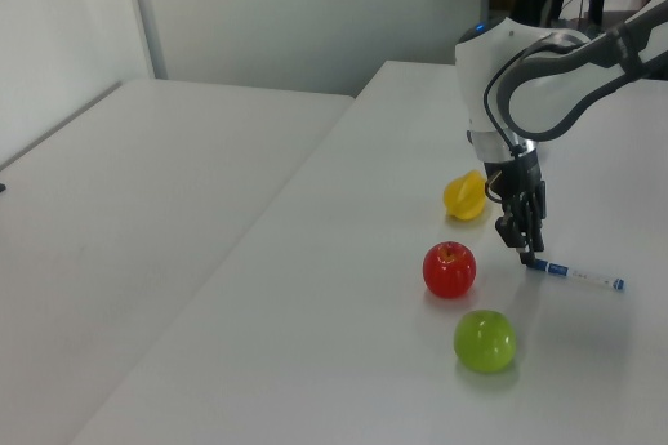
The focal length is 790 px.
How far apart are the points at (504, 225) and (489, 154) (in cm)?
10.3
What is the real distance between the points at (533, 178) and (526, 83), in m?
0.21
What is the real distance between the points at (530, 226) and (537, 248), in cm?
7.1
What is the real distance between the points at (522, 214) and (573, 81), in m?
0.27
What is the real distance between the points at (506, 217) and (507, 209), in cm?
1.4
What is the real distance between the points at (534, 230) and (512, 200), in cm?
9.7
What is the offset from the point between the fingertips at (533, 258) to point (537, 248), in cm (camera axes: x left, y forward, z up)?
-0.7, 0.6, 1.6
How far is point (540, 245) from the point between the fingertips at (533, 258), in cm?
2.3
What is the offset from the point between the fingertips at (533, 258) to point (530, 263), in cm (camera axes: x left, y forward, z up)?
1.0, -2.5, -0.8
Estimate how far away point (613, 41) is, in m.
0.87
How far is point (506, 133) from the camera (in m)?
1.05
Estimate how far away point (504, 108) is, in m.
0.95
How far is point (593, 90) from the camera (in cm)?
90.0
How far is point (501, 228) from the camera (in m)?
1.11
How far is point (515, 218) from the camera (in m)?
1.13
